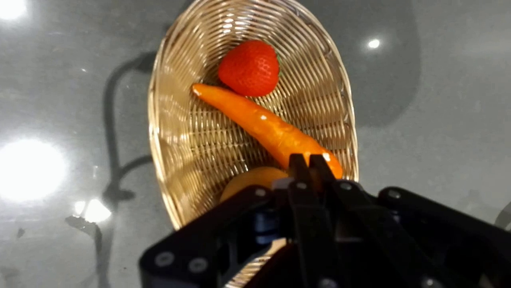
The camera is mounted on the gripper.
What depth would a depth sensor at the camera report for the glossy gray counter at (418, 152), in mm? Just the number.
358
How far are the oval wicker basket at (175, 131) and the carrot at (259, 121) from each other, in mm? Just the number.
65
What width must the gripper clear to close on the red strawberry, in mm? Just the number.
47
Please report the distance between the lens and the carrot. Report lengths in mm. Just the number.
232
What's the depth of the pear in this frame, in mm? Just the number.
222
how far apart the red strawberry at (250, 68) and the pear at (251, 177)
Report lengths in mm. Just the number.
82
